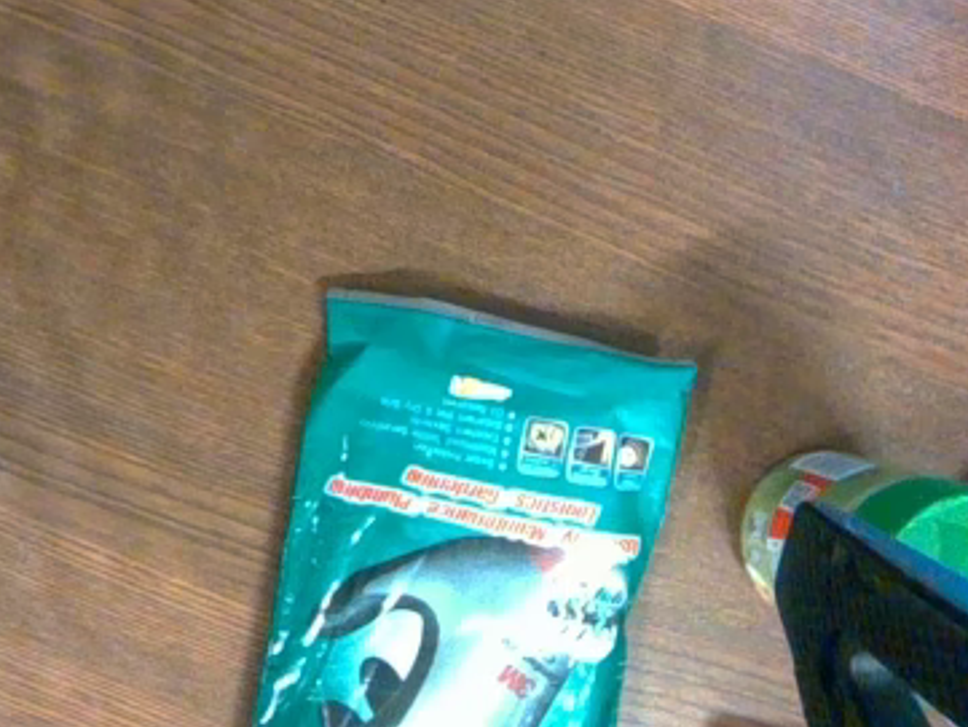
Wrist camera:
Suppose the camera faces due south. Is the green-lidded jar on the west or east side of the green packet @ (494,427)? west
When adding a border on one side to centre the green-lidded jar, which side gets the border, left or right? right
